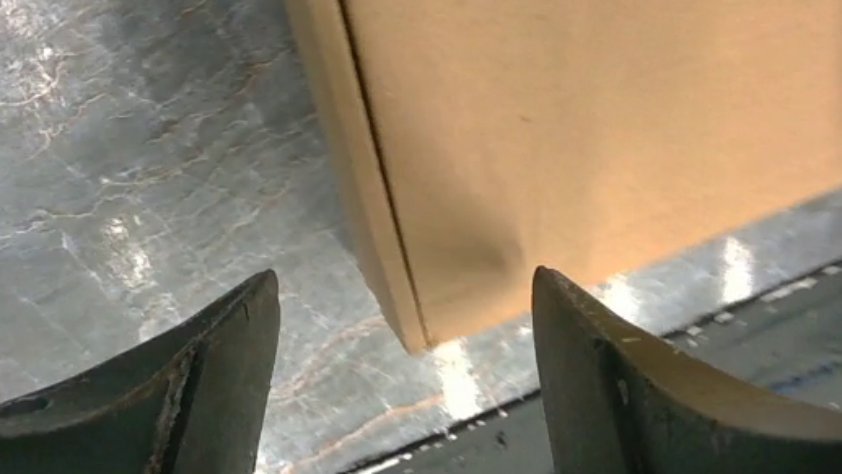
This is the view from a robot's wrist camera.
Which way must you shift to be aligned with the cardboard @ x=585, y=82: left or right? Confirmed: right.
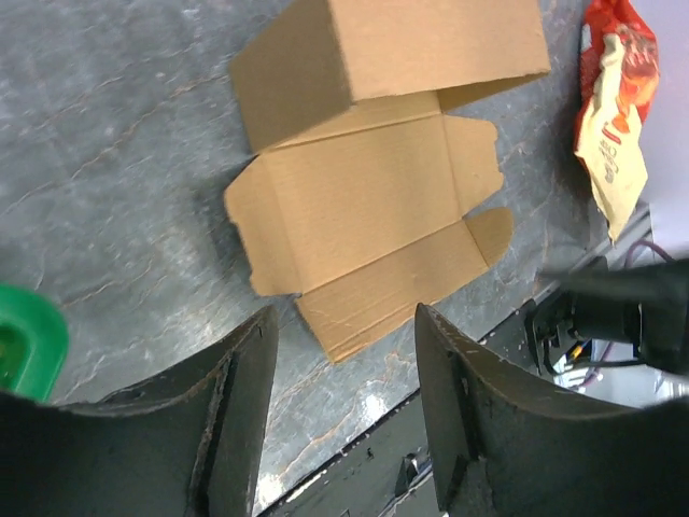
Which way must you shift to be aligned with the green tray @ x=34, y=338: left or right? Confirmed: left.
